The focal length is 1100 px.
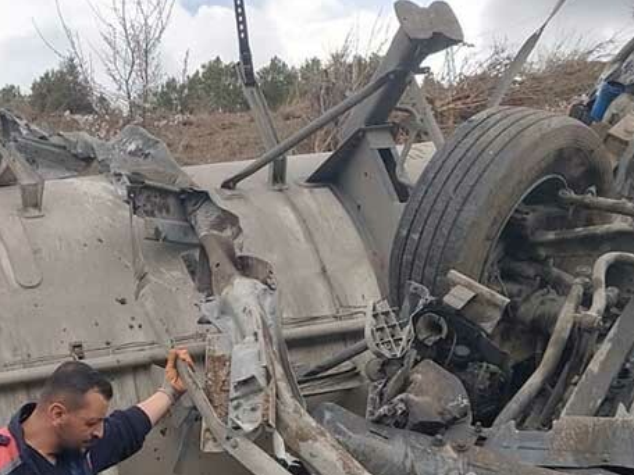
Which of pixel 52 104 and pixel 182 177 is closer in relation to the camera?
pixel 182 177

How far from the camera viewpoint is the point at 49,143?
4.70 m

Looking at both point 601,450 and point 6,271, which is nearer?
point 601,450

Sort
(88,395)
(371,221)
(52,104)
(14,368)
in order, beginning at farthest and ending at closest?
(52,104) > (371,221) > (14,368) > (88,395)

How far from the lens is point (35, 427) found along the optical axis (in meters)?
2.60

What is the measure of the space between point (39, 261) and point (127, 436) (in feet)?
4.09

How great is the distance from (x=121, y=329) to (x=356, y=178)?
4.63 ft

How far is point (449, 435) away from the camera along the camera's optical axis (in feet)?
10.7

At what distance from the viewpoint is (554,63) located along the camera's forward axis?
49.4 ft

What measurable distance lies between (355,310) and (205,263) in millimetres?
880

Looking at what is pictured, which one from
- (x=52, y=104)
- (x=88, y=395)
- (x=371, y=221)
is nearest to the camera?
(x=88, y=395)

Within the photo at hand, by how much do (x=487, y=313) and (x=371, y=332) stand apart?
0.48m

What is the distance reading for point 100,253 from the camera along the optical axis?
4.23 m

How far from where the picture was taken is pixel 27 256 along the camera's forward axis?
161 inches

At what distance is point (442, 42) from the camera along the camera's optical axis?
4715 mm

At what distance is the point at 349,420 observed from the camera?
3141mm

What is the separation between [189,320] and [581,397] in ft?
4.82

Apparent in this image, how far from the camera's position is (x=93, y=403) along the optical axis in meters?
2.61

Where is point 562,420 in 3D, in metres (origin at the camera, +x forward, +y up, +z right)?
(3.02, -0.48, 0.63)

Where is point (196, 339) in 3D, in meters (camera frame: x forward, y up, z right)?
(4.08, -0.38, -0.45)

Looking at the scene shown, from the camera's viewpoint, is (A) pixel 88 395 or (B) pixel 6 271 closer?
(A) pixel 88 395

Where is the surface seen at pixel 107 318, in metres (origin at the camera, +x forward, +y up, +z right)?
(4.03, -0.30, -0.78)

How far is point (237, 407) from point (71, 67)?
1114cm
